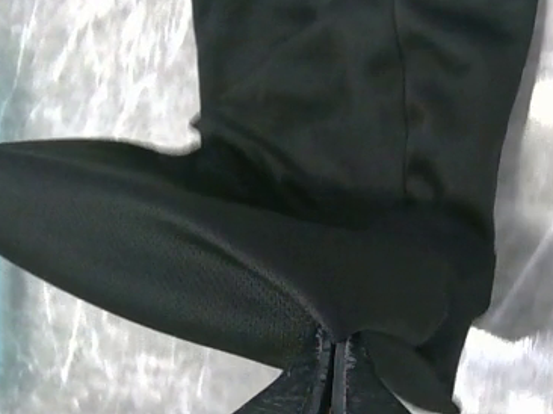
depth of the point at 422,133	29.1 cm
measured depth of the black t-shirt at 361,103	31.3 cm
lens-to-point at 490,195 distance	27.7 cm
